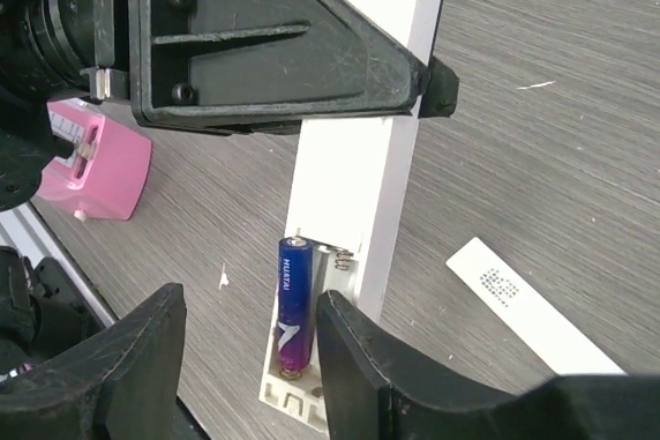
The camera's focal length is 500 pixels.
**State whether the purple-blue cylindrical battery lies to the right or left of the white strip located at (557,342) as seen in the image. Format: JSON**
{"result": "left"}

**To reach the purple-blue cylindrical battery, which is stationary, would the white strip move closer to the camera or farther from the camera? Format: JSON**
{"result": "closer"}

